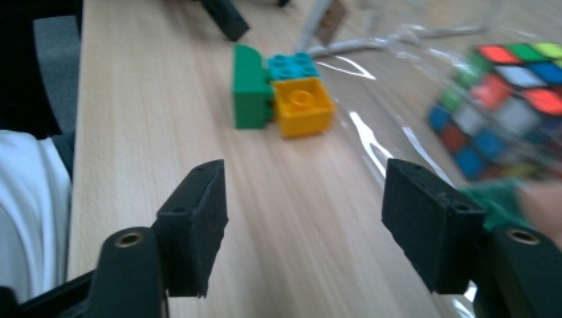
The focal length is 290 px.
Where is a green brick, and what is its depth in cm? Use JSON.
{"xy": [249, 85], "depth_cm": 16.5}
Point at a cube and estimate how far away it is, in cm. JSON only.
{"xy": [503, 100], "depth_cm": 14.2}
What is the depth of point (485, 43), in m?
0.266
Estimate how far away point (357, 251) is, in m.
0.143
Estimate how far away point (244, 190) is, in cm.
16.1
